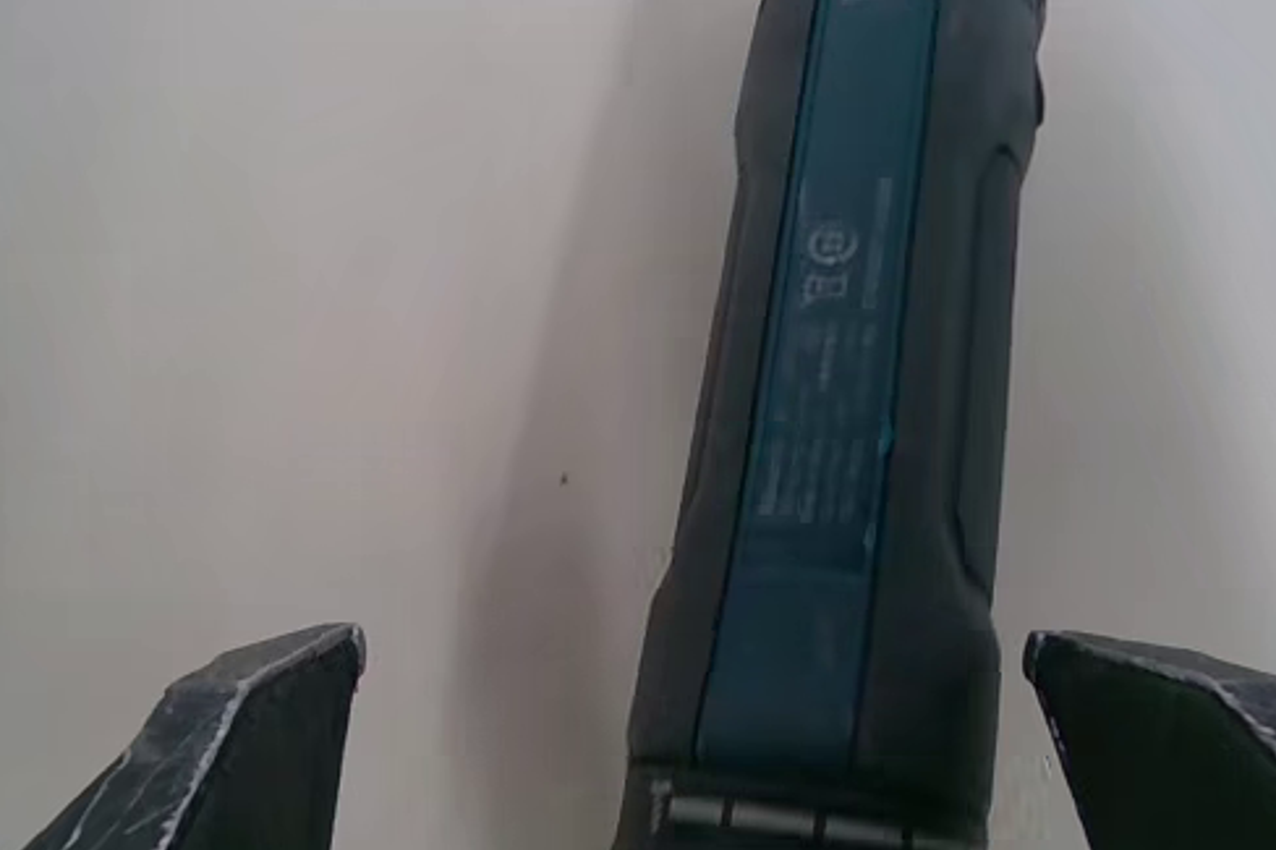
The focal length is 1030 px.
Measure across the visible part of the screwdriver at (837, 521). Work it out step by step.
Actual span: about 3.0 cm
Opposite edges: (681, 510), (996, 533)
Span in pixels = sqrt((996 - 681)^2 + (533 - 510)^2) = 316 px
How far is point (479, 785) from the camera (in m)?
0.127
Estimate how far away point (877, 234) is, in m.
0.102
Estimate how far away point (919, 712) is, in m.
0.088
